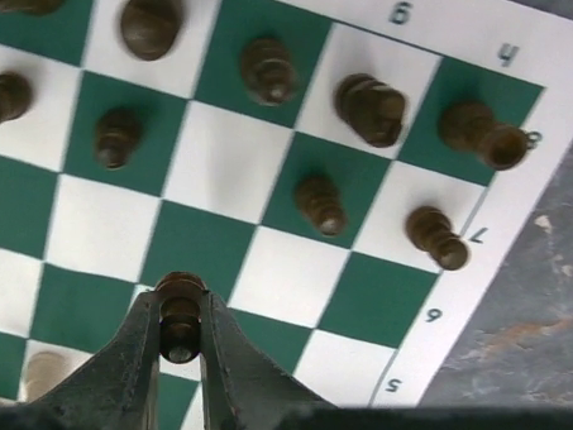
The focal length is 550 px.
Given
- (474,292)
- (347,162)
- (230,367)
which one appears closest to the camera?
(230,367)

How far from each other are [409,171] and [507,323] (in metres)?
0.083

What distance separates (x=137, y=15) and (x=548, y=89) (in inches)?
5.59

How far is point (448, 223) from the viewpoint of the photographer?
207 mm

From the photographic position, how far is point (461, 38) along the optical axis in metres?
0.189

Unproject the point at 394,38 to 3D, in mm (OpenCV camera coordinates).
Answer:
(33, -56, 186)

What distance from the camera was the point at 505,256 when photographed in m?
0.226

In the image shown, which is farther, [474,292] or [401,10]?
[474,292]

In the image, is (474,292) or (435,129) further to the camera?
(474,292)

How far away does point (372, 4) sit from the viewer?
0.180 metres

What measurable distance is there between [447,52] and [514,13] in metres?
0.022

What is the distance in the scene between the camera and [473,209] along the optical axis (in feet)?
0.702

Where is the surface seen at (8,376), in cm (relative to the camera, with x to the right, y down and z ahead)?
(-11.8, 6.9, 21.3)

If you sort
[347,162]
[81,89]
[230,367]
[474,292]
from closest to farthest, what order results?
[230,367] < [81,89] < [347,162] < [474,292]

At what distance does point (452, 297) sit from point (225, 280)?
0.294 ft

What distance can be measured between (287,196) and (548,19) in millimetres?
98

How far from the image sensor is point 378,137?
160 mm

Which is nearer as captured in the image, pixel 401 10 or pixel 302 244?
pixel 401 10

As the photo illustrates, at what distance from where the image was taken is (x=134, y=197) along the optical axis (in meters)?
0.192

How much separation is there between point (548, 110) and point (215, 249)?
123 millimetres

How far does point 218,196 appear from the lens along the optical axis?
197mm

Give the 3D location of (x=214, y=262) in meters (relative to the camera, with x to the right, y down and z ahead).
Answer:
(-0.028, 0.018, 0.207)

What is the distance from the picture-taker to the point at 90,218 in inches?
7.57
